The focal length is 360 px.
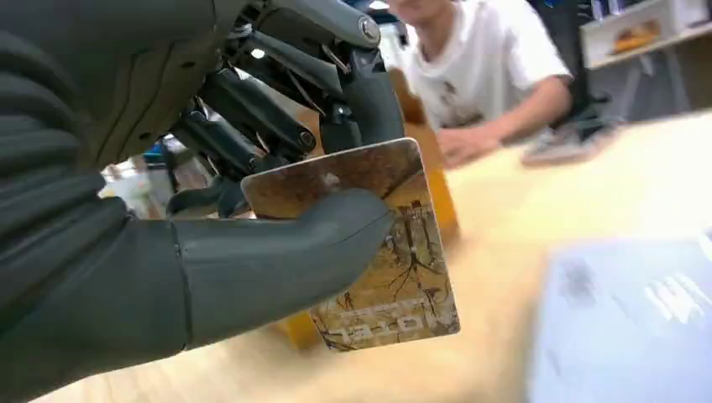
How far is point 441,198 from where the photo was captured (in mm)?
285

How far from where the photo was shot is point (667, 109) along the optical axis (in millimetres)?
1847

